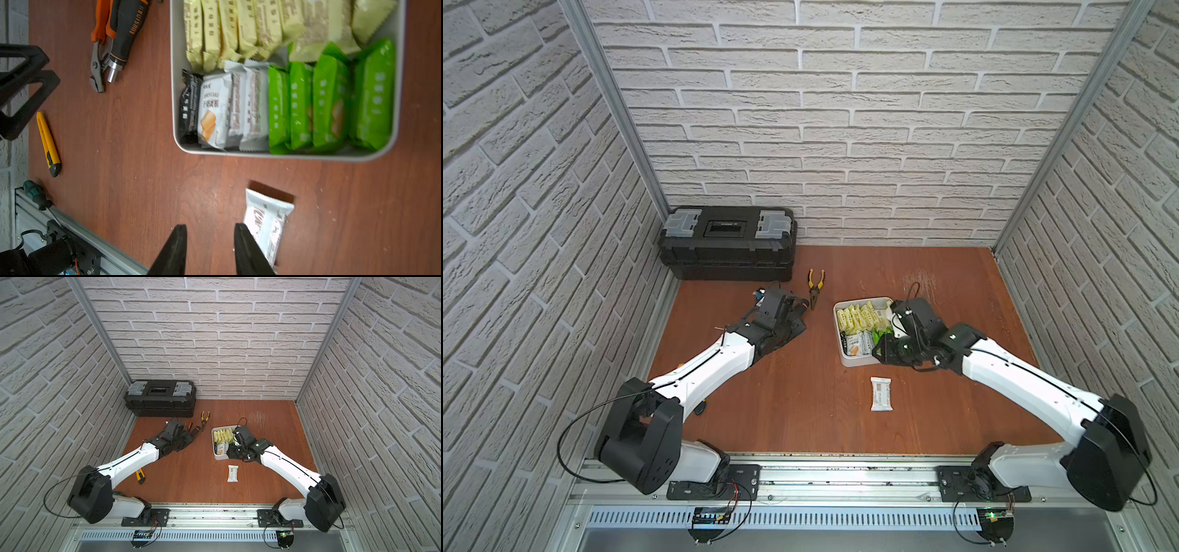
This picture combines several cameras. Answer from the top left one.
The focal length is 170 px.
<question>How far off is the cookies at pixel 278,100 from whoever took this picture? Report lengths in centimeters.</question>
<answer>about 15.6 centimeters</answer>
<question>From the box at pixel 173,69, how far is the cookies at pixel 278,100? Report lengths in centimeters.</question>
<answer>about 11.9 centimeters</answer>
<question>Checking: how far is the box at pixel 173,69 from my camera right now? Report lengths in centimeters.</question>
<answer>about 19.1 centimeters</answer>
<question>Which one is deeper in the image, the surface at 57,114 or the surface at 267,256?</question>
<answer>the surface at 57,114</answer>
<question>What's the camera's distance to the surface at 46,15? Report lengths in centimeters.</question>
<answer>about 39.9 centimeters</answer>
